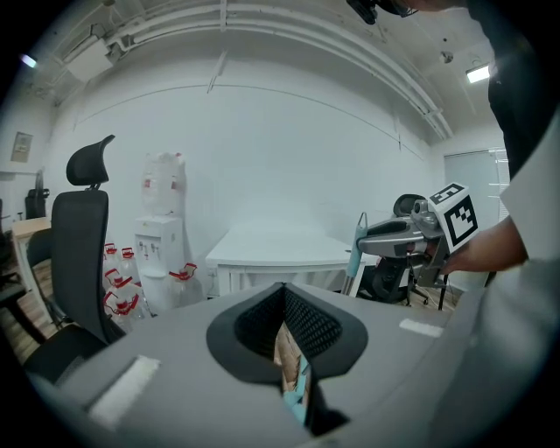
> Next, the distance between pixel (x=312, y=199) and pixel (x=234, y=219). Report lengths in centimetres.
70.1 cm
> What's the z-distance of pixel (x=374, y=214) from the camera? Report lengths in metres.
1.347 m
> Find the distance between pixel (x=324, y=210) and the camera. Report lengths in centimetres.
120.4 cm
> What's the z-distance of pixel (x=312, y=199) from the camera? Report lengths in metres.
1.166 m
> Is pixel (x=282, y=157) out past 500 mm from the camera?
Yep
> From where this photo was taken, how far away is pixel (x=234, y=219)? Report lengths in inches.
41.6 in
